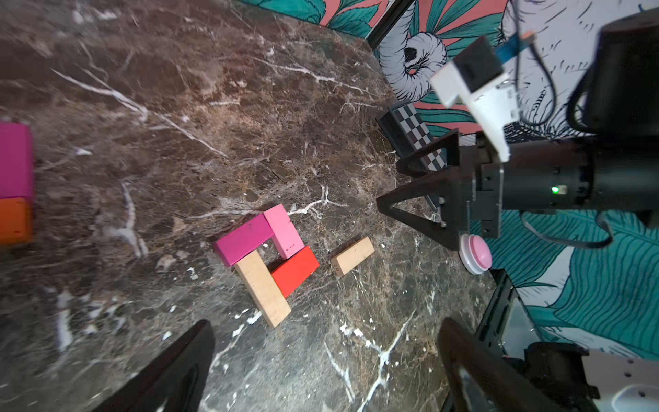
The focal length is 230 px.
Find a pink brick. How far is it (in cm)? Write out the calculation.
Position in the image: (236, 245)
Edges: (220, 256), (267, 223)
Apparent size = √((267 - 220)² + (256 - 223)²) = 57 px
True size ≈ 6.1 cm
Distance from the camera = focal length × true size / apparent size = 230 × 6.1 / 57 = 24.6 cm
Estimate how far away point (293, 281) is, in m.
0.27
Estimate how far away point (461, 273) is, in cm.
50.8
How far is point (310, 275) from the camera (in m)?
0.30
